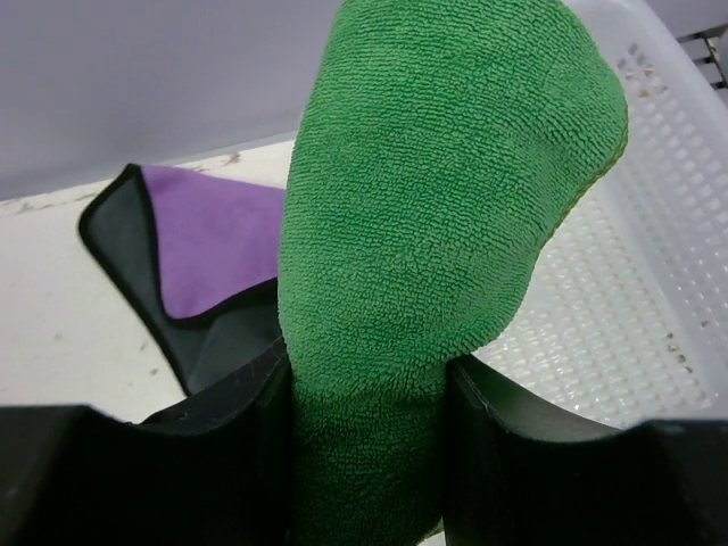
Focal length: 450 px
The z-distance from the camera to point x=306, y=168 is 4 inches.
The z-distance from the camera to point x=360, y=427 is 4 inches.
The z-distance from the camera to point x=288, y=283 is 4 inches.
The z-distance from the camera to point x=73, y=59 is 13 inches.
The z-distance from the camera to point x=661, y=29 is 12 inches.
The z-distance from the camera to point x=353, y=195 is 4 inches.
